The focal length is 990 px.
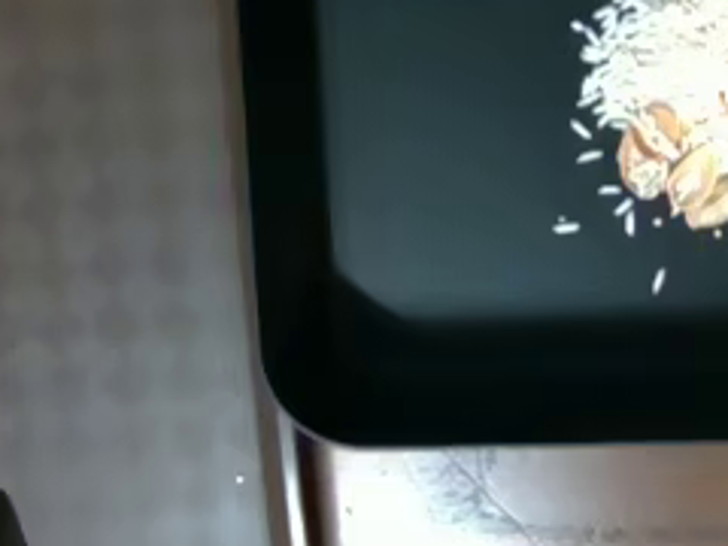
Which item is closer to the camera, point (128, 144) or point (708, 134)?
point (708, 134)

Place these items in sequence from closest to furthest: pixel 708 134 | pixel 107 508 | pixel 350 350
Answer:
pixel 708 134, pixel 350 350, pixel 107 508

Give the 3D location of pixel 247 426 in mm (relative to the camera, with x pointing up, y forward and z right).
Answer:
(-43, 292, -32)

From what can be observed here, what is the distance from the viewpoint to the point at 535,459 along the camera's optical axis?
0.28 metres

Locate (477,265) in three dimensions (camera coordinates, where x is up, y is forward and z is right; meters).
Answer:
(0.002, 0.272, 0.032)

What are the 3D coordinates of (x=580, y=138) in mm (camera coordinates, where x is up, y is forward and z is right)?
(36, 259, 59)

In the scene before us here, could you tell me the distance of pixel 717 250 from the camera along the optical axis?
0.26 m

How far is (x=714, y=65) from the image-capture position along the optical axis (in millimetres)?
248

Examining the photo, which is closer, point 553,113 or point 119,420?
point 553,113

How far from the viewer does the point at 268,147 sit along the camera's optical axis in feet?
0.86

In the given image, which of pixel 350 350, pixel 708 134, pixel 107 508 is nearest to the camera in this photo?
pixel 708 134

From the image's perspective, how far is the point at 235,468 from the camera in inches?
11.63

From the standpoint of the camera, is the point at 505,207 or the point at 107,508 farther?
the point at 107,508

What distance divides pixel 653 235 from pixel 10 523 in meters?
0.20

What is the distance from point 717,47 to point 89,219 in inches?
7.12

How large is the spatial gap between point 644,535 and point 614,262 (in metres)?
0.08

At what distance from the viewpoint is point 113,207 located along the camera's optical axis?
0.949 ft

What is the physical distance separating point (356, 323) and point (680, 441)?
9.6cm

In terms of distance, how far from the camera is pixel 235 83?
0.834ft

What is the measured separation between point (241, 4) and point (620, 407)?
0.14 metres

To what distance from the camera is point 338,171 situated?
10.83 inches

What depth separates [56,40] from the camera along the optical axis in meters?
0.28

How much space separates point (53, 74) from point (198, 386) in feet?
0.32
